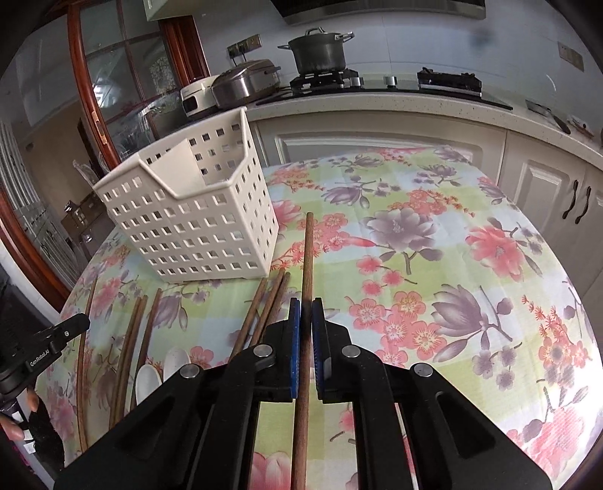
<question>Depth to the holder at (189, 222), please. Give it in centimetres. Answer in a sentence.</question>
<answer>The holder at (189, 222) has a depth from the camera of 17.8 cm.</answer>
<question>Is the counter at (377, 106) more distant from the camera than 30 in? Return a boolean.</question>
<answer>False</answer>
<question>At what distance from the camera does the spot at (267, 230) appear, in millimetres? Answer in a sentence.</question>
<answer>From where the picture was taken, the spot at (267, 230) is about 227 mm away.</answer>
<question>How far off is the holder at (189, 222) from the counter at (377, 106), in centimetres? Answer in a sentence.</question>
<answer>The counter at (377, 106) and the holder at (189, 222) sit about 50.3 cm from each other.</answer>
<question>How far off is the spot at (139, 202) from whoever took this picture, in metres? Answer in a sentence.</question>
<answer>From where the picture was taken, the spot at (139, 202) is about 0.164 m away.</answer>
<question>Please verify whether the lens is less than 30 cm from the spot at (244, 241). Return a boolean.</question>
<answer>True</answer>
